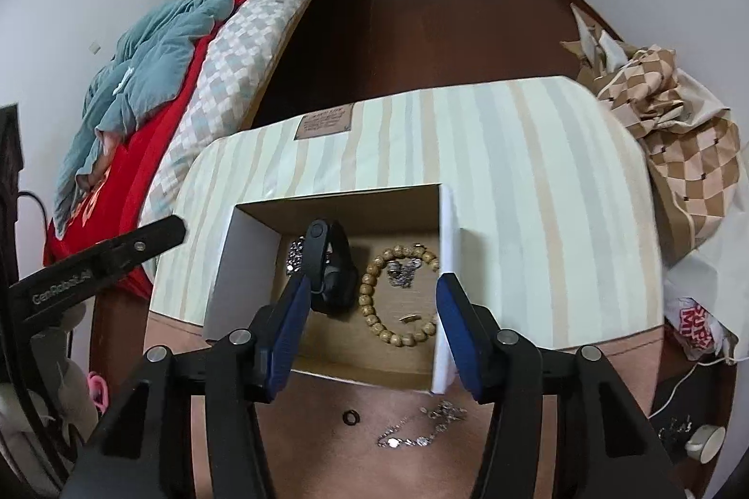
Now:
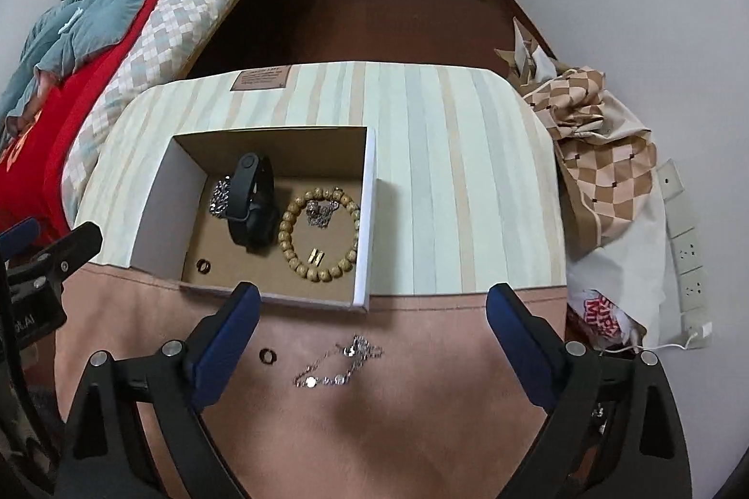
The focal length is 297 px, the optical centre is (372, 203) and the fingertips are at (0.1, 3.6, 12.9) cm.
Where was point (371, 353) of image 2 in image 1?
[456, 417]
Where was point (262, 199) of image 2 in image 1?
[339, 261]
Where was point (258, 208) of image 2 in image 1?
[335, 271]
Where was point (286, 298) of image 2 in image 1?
[367, 376]
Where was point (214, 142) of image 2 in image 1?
[281, 207]
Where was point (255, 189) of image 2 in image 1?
[329, 257]
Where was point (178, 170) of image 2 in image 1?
[248, 236]
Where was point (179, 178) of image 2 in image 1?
[250, 244]
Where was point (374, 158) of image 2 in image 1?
[452, 219]
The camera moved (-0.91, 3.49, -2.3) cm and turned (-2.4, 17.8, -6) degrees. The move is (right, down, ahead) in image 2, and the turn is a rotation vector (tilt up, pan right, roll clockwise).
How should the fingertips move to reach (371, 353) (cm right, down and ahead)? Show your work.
In image 1: (456, 417)
Lens distortion: too large to triangulate
Depth by eye ≈ 20.4 cm
Right of the camera ≈ -0.1 cm
Down from the camera ≈ 11.3 cm
Offset = (right, down, depth) − fingertips = (-0.1, 11.3, 20.4) − (0.1, 3.6, 12.9) = (-0.2, 7.7, 7.5) cm
Between the fingers? no
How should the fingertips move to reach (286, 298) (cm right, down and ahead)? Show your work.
In image 1: (367, 376)
Lens distortion: too large to triangulate
Depth by eye ≈ 15.5 cm
Right of the camera ≈ -4.8 cm
Down from the camera ≈ 5.3 cm
Offset = (right, down, depth) − fingertips = (-4.8, 5.3, 15.5) − (0.1, 3.6, 12.9) = (-4.9, 1.7, 2.6) cm
Between the fingers? no
